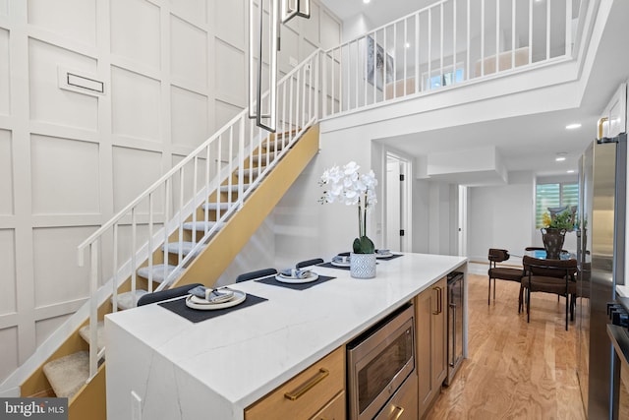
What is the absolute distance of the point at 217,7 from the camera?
351 centimetres

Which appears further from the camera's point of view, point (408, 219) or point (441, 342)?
point (408, 219)

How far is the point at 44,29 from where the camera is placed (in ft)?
7.54

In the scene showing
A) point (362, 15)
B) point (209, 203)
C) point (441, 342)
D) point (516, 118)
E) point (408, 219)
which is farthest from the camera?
point (362, 15)

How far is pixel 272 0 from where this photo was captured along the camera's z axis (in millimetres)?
1407

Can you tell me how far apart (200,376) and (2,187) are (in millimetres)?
2378

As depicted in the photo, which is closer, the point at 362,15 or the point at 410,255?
the point at 410,255

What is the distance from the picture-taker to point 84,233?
2.53 m

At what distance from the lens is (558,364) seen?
2.57 meters

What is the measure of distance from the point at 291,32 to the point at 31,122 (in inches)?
139

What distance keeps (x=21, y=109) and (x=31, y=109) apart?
7cm

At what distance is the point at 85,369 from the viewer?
2.09m

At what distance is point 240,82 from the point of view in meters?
3.79

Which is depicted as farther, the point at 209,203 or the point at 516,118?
the point at 209,203

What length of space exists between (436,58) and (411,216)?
4422 millimetres

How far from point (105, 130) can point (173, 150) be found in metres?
0.62

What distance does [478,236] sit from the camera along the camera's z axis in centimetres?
751

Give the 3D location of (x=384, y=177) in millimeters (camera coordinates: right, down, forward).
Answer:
(848, -391, 3668)

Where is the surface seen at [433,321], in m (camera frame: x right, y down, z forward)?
(0.75, 0.69, 1.90)

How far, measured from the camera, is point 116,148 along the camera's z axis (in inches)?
107

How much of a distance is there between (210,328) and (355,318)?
55 cm

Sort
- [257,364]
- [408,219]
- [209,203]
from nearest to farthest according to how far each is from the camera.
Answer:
[257,364]
[209,203]
[408,219]

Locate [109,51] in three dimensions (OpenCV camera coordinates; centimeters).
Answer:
(-178, -137, 264)
